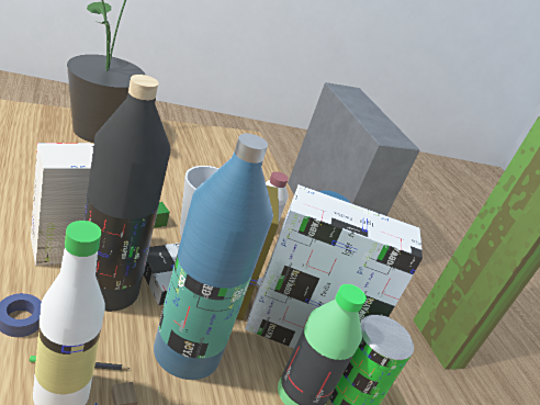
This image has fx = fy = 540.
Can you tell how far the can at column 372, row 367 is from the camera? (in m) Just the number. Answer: 0.628
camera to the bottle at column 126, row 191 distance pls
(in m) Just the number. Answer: 0.594
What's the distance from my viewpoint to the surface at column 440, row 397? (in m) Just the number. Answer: 2.056
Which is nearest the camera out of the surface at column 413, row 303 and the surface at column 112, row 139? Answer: surface at column 112, row 139
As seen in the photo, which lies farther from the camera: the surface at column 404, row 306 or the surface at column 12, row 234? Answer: surface at column 404, row 306
